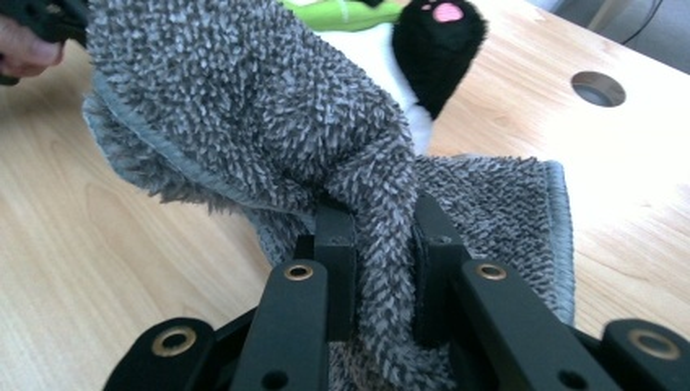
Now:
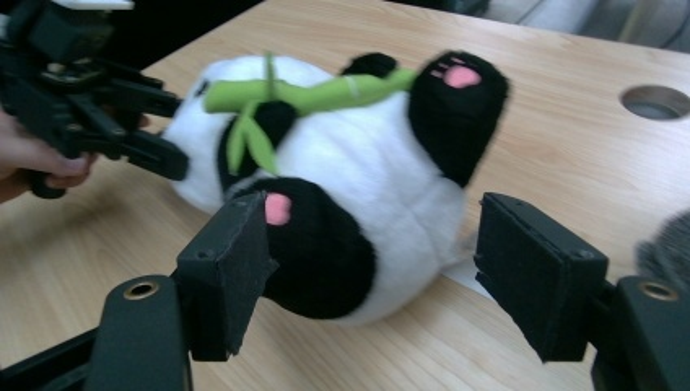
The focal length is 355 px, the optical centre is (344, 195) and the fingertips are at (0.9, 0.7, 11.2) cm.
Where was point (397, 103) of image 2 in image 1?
[383, 33]
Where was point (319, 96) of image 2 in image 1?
[311, 14]
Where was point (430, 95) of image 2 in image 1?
[418, 25]
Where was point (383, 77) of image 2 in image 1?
[373, 6]
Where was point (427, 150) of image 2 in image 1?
[407, 78]
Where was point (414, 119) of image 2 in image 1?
[397, 49]
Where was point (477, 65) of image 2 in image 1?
[462, 3]
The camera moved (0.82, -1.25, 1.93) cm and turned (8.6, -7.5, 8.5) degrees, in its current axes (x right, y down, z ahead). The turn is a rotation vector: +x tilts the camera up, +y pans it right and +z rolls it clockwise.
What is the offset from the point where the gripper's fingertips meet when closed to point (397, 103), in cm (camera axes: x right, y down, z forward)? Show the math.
Same point in image 1: (383, 33)
Lens distortion: small, but the shift is too small to rely on once the turn is undone
Depth ≈ 18.4 cm
Right of the camera = (x − centre x) × depth / focal length = (397 − 344) × 18.4 / 355 = 2.7 cm
Down from the camera = (y − centre y) × depth / focal length = (103 − 195) × 18.4 / 355 = -4.8 cm
Offset = (right, down, depth) − fingertips = (2.7, -4.8, 18.4) − (0.9, 0.7, 11.2) = (1.8, -5.5, 7.2) cm
Between the fingers? no
